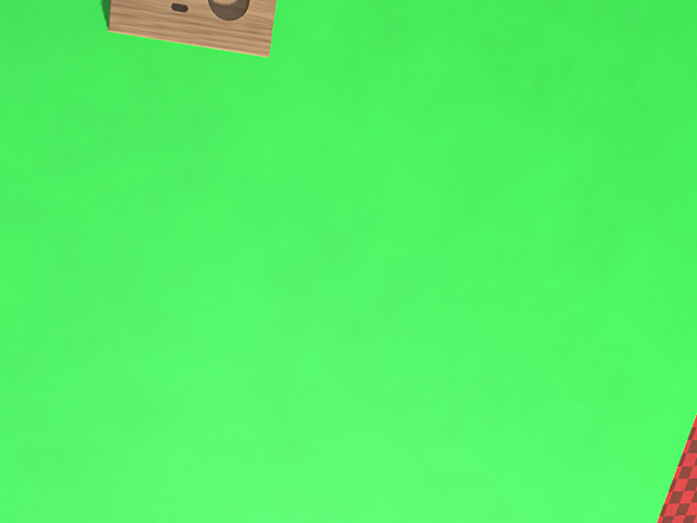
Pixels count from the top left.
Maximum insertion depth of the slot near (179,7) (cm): 0.6
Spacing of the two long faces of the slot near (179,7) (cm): 0.4
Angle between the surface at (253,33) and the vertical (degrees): 90
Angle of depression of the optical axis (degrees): 63
